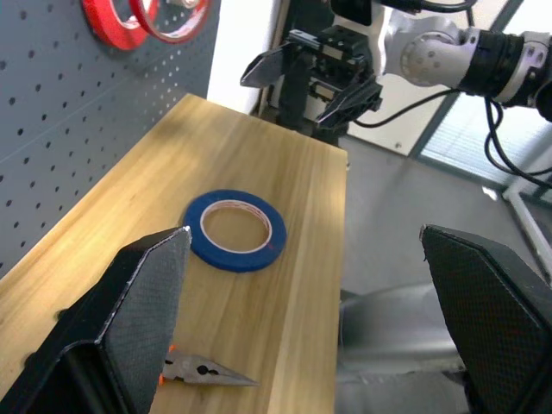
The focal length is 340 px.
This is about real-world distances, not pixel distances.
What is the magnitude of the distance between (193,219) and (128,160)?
0.123 metres

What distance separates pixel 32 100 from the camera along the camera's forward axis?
25.0 centimetres

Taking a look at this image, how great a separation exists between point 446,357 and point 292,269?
0.180 metres

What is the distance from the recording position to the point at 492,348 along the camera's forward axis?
7.0 centimetres

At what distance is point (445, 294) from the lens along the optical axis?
9.0 centimetres

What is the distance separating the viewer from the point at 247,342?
0.297m

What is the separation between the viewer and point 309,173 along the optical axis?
51.0 centimetres

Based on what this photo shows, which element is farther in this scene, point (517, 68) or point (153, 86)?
point (153, 86)

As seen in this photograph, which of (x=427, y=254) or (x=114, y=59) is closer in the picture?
(x=427, y=254)

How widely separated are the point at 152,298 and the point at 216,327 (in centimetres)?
24.2

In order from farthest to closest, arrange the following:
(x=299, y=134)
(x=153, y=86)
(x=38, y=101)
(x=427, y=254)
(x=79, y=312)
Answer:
(x=299, y=134)
(x=153, y=86)
(x=38, y=101)
(x=427, y=254)
(x=79, y=312)

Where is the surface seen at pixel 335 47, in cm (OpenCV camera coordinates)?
(5.4, -14.2, 29.3)

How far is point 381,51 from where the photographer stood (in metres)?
0.305

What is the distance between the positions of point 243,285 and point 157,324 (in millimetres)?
266

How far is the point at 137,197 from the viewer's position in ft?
1.237

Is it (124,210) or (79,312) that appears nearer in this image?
(79,312)

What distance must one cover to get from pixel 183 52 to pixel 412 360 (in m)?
0.504

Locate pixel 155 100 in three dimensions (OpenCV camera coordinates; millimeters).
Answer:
(-160, -149, 457)

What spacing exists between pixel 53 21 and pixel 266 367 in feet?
1.030

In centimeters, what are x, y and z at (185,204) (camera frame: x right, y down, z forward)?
(-10.1, -0.6, 39.2)

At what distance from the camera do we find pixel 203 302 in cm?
31.3

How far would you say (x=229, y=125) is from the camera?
1.776ft

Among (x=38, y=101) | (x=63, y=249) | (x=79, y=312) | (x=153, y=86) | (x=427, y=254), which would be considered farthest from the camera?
(x=153, y=86)
